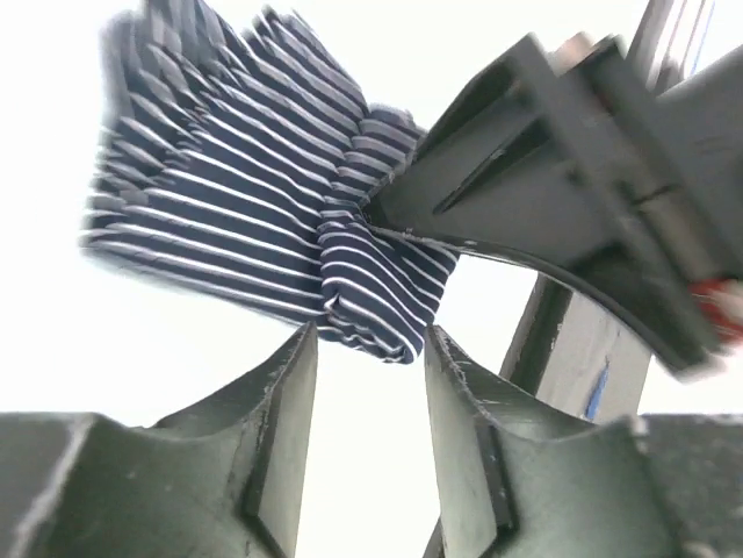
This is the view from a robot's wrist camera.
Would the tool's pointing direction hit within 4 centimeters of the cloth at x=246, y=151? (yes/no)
No

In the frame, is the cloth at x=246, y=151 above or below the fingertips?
Above

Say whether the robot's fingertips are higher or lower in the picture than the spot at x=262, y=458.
Higher

